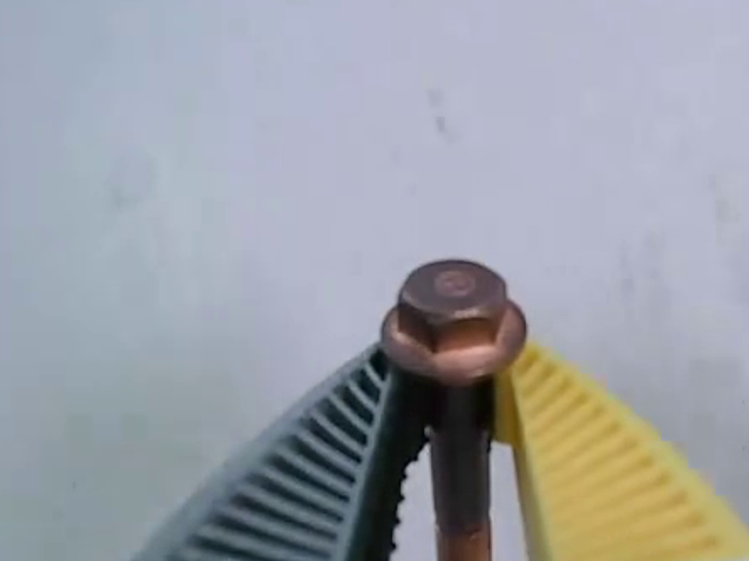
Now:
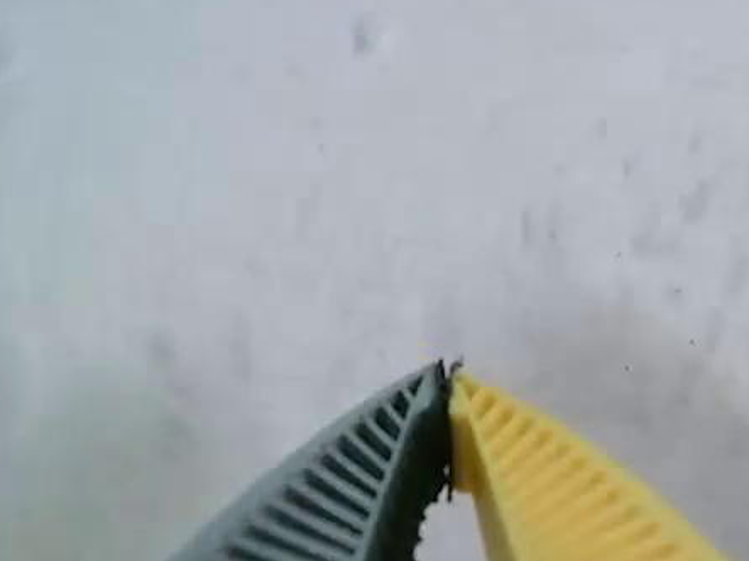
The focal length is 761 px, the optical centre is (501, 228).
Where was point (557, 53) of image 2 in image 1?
[636, 149]
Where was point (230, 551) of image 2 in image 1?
on the gripper
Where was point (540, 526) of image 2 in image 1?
on the gripper
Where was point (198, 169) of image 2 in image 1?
[334, 326]
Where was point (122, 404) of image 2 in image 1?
hidden
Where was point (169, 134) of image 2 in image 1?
[303, 295]
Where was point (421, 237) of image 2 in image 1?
hidden
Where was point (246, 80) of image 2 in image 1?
[358, 230]
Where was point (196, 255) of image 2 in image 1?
hidden
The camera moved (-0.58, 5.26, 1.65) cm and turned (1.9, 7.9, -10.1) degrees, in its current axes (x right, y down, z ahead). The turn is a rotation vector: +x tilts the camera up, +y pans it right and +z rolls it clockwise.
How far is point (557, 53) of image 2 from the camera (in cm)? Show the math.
Match in image 1: (636, 149)
Lens distortion: small
Corrected for the turn = (636, 149) rotated by (-1.9, -7.9, 10.1) degrees = (539, 191)
Disparity in y = 191 − 53 = 138 px
Pixels from centre = 191 − 228 = -37 px
Depth = (focal length × move down − pixels from centre × move ahead) / disparity = (761 × 5.26 − (-37) × 1.65) / 138 = (4002.86 − (-61.05)) / 138 = 4063.91 / 138 = 29.4 cm
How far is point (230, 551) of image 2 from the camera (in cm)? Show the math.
Match in image 1: it moves with the camera, so can't triangulate
Depth ≈ 8.5 cm
